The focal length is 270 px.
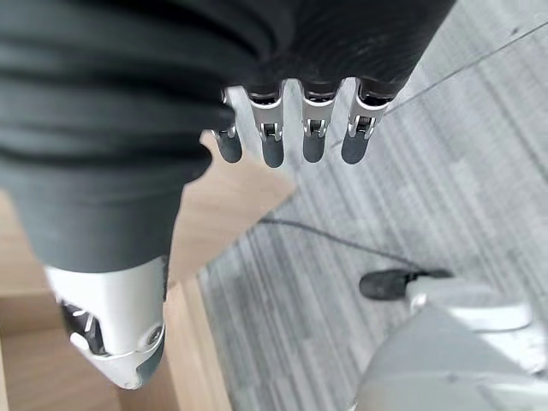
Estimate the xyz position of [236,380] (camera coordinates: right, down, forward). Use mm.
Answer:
(-66, 440, 740)

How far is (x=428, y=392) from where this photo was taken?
15.2cm

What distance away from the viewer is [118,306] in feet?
0.21

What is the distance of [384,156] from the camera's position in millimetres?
620

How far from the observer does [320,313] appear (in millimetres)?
653

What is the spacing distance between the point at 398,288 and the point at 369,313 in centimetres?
9.5

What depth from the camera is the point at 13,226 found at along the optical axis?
0.34m

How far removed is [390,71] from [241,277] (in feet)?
2.39

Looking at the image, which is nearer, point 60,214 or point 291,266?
point 60,214

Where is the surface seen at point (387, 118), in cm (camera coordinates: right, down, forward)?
(29.2, -23.4, 62.4)

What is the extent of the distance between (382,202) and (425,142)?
0.502 feet

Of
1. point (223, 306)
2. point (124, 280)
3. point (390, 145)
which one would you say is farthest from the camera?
point (223, 306)

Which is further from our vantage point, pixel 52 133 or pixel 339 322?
pixel 339 322

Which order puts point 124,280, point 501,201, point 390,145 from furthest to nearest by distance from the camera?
1. point 390,145
2. point 501,201
3. point 124,280

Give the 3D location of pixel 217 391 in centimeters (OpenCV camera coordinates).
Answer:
(-11.5, 45.3, 71.3)

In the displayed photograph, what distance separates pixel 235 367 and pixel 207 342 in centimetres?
10.2

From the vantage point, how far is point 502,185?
51.2 cm

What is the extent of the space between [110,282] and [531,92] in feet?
2.47

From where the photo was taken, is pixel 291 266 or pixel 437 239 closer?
pixel 437 239

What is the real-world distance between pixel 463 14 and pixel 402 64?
0.76m

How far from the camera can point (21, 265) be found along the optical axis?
405 millimetres

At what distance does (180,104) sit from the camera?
5.1cm

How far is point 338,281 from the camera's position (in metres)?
0.64
